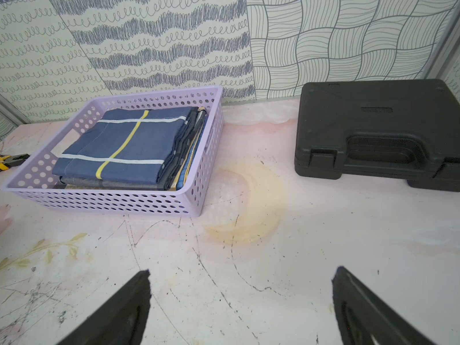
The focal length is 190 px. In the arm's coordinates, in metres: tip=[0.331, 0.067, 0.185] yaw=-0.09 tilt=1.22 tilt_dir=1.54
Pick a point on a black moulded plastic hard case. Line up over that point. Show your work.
Black moulded plastic hard case: at (384, 128)
Going straight down, the gripper lands at: (262, 328)
Error right in the image: about 0.203 m
Error up in the image: about 0.217 m
Image right, in the arm's axes = (cos(yaw), sin(yaw)) = (cos(-0.09), sin(-0.09)) = (0.996, -0.090)
Image up, in the arm's axes = (-sin(yaw), cos(yaw)) = (0.090, 0.996)
Move = error right * image right + error up * image up = 0.203 * (0.996, -0.090) + 0.217 * (0.090, 0.996) = (0.222, 0.198) m
New position = tip + move = (0.331, 0.067) + (0.222, 0.198) = (0.553, 0.265) m
Distance to move = sqrt(0.222^2 + 0.198^2) = 0.297 m
Lined up already (within 0.02 m)? 0.297 >= 0.02, so no
